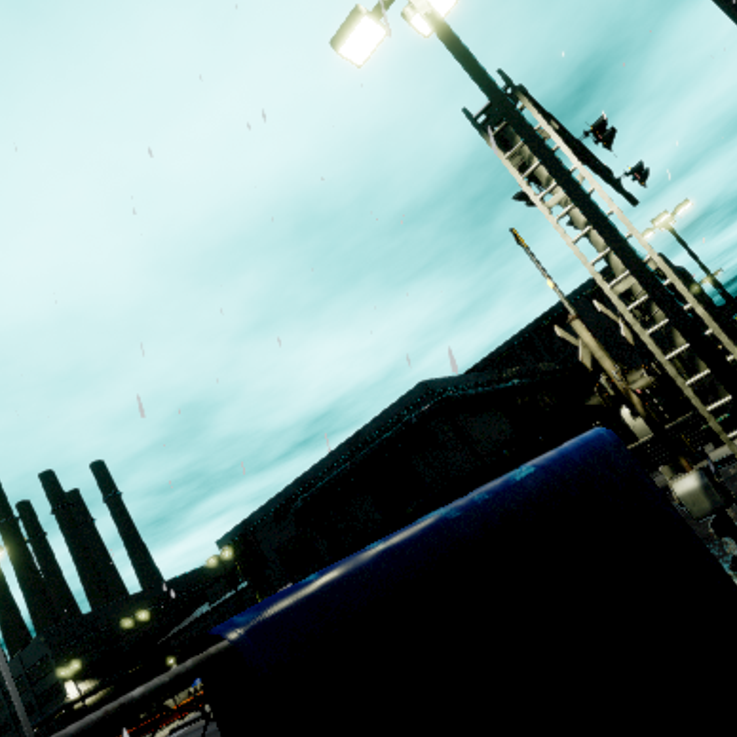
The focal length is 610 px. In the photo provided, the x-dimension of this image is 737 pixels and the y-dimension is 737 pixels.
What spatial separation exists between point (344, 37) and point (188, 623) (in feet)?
215

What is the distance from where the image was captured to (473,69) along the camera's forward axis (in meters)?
8.73

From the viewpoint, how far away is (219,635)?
1.46 metres

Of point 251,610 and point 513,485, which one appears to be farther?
point 513,485

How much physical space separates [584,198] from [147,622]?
78239 millimetres

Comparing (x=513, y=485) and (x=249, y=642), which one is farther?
(x=513, y=485)

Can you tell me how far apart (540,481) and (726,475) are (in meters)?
22.8

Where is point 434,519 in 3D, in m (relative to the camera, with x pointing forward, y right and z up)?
(2.31, 0.24, -0.58)

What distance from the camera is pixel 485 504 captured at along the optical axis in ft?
8.57

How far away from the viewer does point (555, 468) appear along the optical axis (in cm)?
343

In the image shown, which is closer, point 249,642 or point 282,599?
point 249,642

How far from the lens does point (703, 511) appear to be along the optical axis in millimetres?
10791

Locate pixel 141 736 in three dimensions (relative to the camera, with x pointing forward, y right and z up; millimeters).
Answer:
(54051, -22145, -36038)

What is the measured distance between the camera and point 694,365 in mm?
10134

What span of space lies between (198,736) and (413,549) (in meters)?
38.1

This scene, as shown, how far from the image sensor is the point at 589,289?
6087cm

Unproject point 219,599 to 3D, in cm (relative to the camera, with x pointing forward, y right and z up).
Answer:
(6427, -1675, -2598)

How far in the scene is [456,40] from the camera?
8841mm

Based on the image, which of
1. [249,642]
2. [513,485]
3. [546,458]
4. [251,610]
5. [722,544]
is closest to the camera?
[249,642]

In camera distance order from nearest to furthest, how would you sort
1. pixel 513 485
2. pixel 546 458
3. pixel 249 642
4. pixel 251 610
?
pixel 249 642
pixel 251 610
pixel 513 485
pixel 546 458

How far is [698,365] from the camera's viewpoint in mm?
10082

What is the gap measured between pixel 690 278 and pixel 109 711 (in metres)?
91.4

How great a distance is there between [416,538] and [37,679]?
8087 cm
